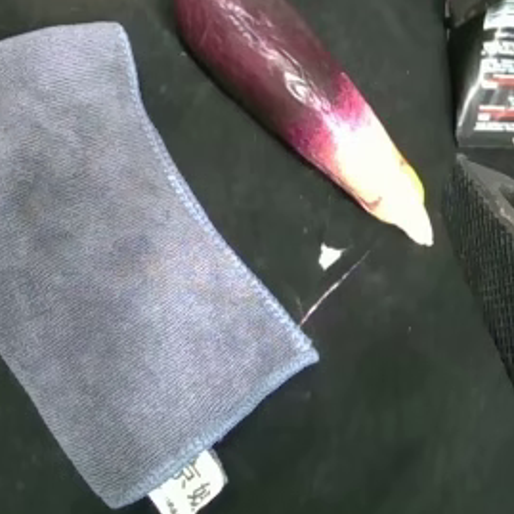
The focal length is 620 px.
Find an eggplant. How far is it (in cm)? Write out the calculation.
Position in the image: (247, 37)
Opposite edges: (279, 135), (344, 71)
Apparent span = sqrt((344 - 279)^2 + (135 - 71)^2) = 91 px
Actual span ≈ 4.1 cm
Depth = focal length * actual span / apparent span = 620 * 4.1 / 91 = 27.9 cm
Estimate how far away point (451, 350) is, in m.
0.291
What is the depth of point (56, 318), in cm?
21.5
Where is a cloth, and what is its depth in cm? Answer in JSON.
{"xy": [146, 337], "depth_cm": 22.3}
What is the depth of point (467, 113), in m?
0.327
